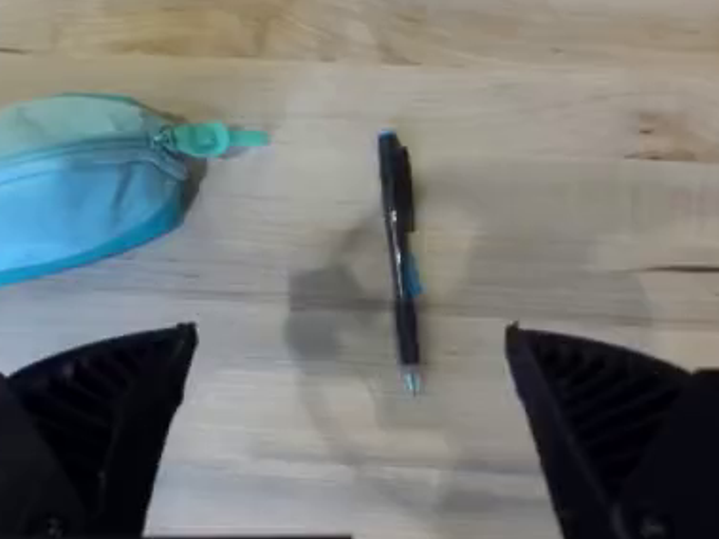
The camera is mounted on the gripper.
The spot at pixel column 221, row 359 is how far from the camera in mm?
399
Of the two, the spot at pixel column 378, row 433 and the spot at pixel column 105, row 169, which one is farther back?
spot at pixel column 378, row 433
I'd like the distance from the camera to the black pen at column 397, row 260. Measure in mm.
386
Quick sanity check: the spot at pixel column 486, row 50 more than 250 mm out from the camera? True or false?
True.
